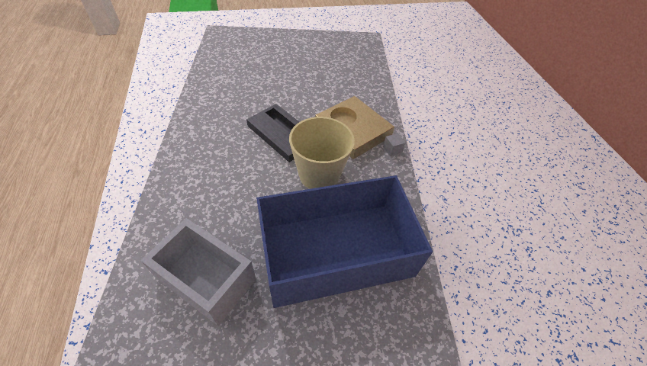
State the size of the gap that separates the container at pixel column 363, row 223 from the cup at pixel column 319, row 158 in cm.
3
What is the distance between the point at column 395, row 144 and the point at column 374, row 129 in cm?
4
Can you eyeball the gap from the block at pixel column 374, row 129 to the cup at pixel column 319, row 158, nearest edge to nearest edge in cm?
3
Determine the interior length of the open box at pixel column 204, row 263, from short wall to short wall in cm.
8
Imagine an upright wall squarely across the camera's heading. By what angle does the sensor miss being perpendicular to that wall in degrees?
38
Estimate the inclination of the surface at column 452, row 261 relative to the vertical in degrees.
90
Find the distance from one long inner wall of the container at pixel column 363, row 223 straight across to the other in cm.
10
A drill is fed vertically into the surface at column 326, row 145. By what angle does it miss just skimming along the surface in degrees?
10
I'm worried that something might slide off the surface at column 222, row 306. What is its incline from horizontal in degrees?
90
